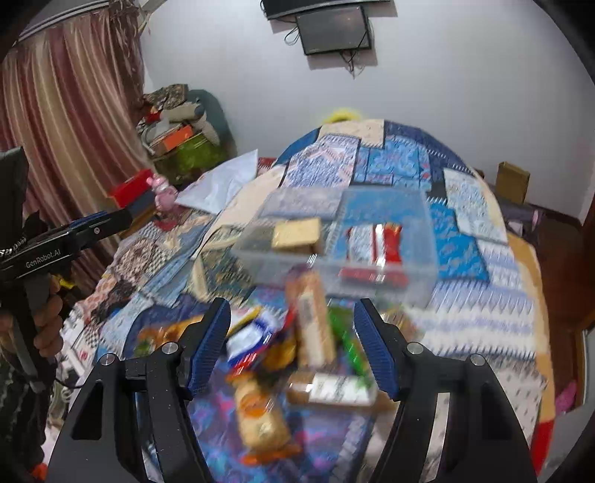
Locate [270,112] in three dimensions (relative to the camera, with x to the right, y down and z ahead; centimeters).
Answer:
(-14.4, -93.8, 141.1)

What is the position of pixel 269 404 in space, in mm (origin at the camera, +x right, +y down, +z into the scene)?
(-20, 151, 182)

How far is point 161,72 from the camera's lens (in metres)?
1.376

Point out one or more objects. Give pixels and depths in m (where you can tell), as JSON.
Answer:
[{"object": "patchwork bedspread", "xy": [465, 223], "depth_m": 0.331}, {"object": "clear plastic box", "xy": [376, 256]}, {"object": "tan cracker pack", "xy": [296, 232], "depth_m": 0.347}]

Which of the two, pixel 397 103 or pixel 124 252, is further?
pixel 397 103

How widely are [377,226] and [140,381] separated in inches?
13.23

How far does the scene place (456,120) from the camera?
934mm

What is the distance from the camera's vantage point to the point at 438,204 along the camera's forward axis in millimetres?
377

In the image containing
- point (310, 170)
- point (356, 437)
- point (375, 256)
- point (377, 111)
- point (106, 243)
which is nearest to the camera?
point (356, 437)

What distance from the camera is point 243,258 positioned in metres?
0.298

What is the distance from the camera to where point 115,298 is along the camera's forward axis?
2.196ft

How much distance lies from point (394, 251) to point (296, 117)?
1396mm

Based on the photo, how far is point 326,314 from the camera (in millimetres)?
215

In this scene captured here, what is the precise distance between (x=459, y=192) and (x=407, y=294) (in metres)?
0.355

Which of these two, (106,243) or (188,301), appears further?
(106,243)

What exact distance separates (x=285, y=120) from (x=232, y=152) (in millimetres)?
556

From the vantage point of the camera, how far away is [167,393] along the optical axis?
52 millimetres

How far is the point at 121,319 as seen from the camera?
0.346m
